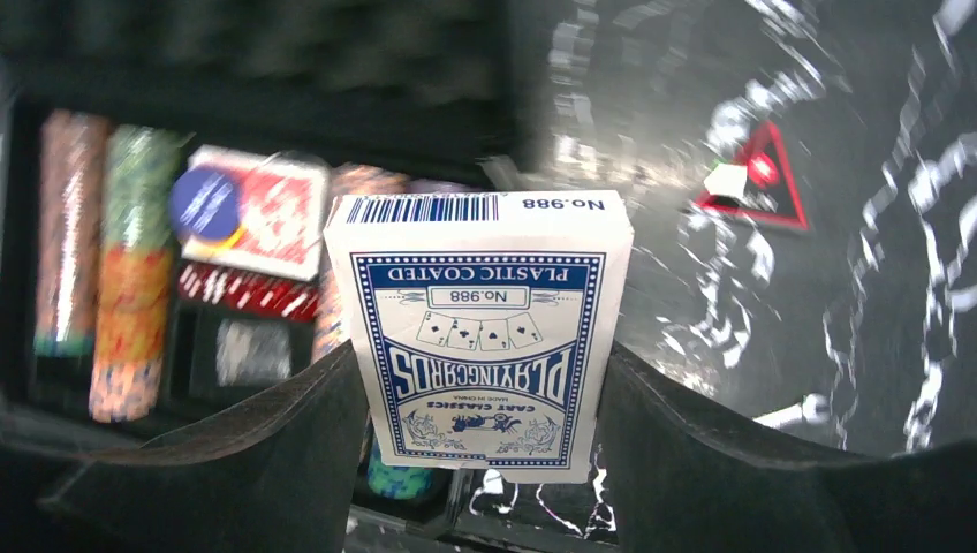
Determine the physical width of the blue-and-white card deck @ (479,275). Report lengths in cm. Around 6.3 cm.
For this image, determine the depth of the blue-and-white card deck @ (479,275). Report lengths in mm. Around 109 mm.
